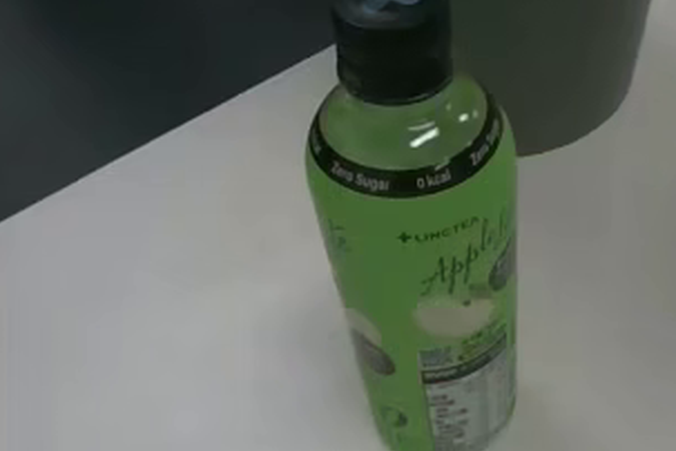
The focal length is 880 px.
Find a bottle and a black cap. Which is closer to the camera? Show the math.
Bottle: at (413, 190), depth ≈ 23.8 cm
Black cap: at (387, 32), depth ≈ 21.1 cm
Comparison: 21.1 < 23.8
Closer to the camera: black cap
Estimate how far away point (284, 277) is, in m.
0.433
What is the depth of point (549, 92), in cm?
43.7
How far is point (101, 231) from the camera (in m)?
0.456
